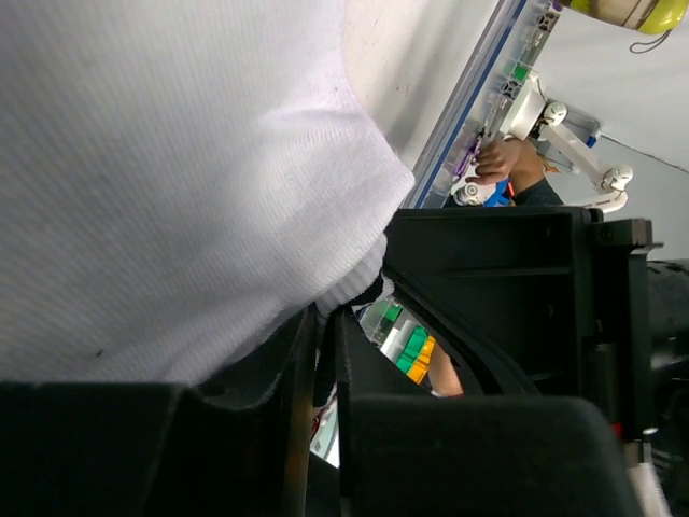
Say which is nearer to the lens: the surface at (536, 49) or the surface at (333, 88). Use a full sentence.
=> The surface at (536, 49) and the surface at (333, 88) differ in depth, and the closer of them is the surface at (333, 88).
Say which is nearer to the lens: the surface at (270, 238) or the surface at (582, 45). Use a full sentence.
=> The surface at (270, 238) and the surface at (582, 45) differ in depth, and the closer of them is the surface at (270, 238).
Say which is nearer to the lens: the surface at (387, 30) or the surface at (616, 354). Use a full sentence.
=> The surface at (387, 30) and the surface at (616, 354) differ in depth, and the closer of them is the surface at (387, 30).
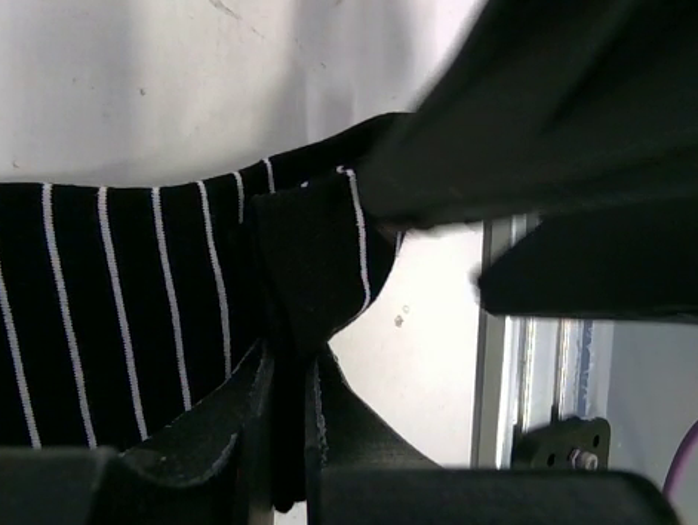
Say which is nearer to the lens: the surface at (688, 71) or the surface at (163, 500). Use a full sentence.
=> The surface at (688, 71) and the surface at (163, 500) differ in depth, and the closer of them is the surface at (163, 500).
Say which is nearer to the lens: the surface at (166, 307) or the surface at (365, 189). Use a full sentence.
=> The surface at (166, 307) and the surface at (365, 189) differ in depth, and the closer of them is the surface at (365, 189).
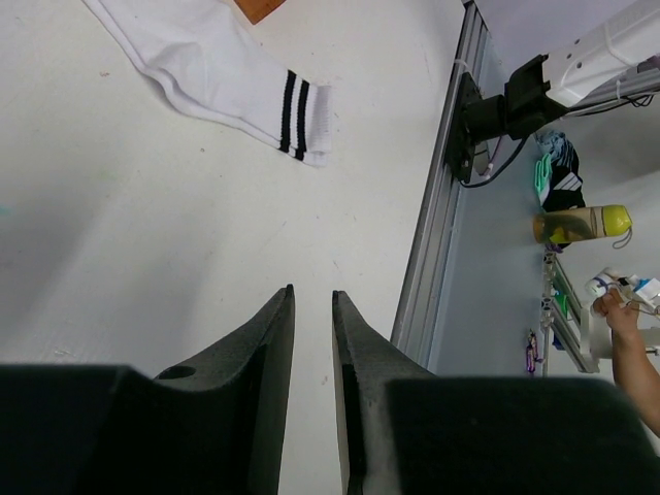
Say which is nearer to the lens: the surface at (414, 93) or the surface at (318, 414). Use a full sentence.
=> The surface at (414, 93) and the surface at (318, 414) differ in depth, and the closer of them is the surface at (318, 414).
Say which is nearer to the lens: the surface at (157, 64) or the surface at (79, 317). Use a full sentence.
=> The surface at (157, 64) and the surface at (79, 317) differ in depth, and the closer of them is the surface at (79, 317).
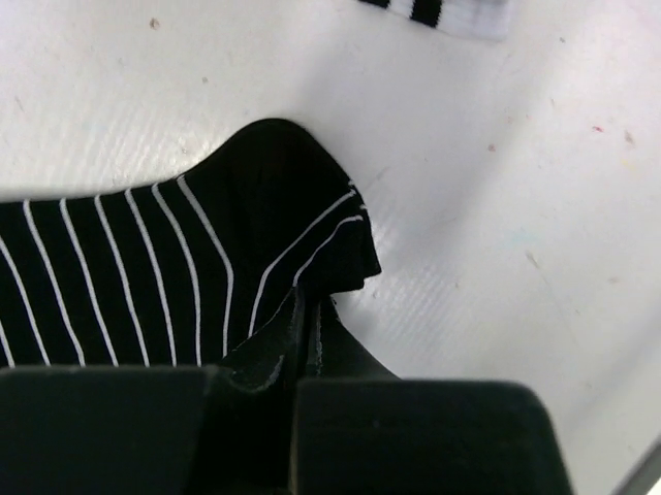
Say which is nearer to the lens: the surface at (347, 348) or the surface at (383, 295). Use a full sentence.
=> The surface at (347, 348) and the surface at (383, 295) differ in depth, and the closer of them is the surface at (347, 348).
